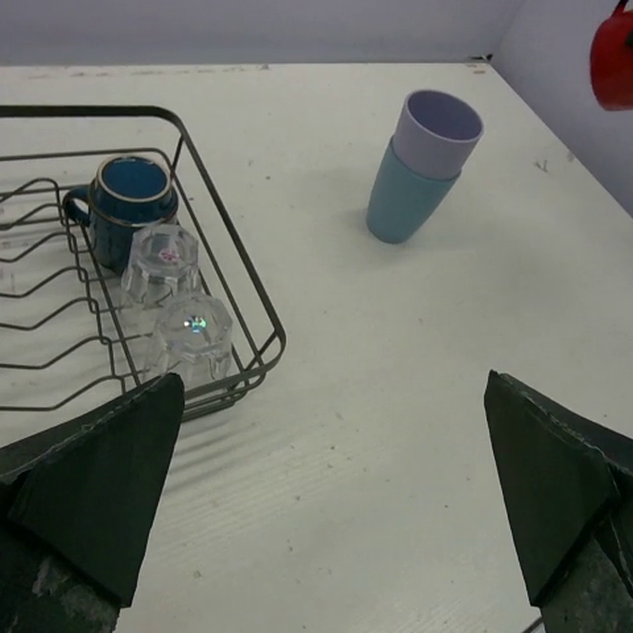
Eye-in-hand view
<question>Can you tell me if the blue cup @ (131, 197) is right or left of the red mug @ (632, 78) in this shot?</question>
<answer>left</answer>
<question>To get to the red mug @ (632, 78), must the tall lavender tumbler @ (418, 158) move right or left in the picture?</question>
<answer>right</answer>
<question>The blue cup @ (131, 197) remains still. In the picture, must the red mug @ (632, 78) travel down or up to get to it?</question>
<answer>down</answer>
